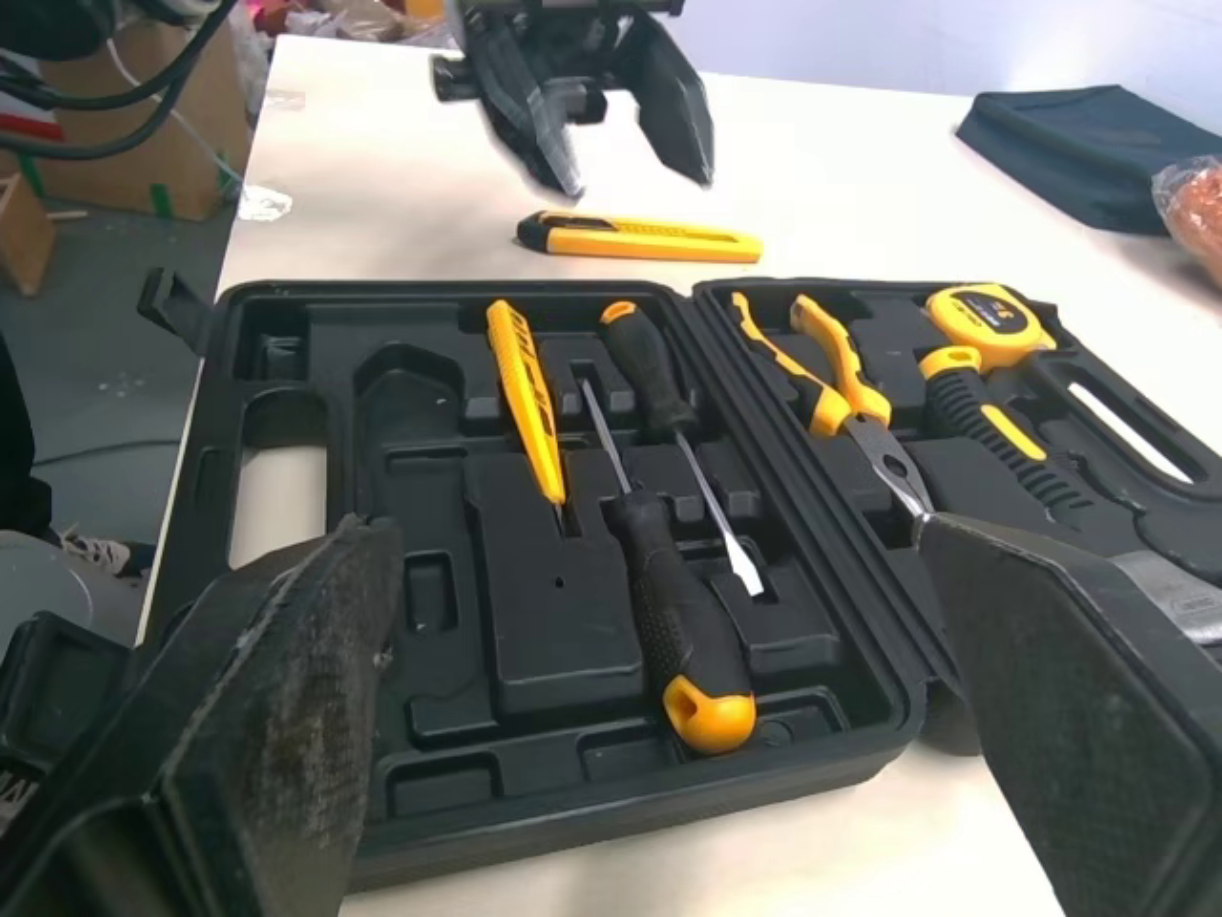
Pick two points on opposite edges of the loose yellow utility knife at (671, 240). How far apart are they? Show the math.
Physical size ≈ 14.4 cm
Opposite edges: (518, 231), (762, 246)
Apparent size = √((762 - 518)² + (246 - 231)²) = 244 px
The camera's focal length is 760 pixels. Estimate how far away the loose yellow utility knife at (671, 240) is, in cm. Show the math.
Distance from the camera = focal length × physical size / apparent size = 760 × 14.4 / 244 = 44.9 cm
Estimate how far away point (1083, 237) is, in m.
0.561
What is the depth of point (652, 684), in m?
0.200
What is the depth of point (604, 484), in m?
0.250
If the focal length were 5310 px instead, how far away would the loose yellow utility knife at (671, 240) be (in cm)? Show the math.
Distance from the camera = focal length × physical size / apparent size = 5310 × 14.4 / 244 = 313.4 cm
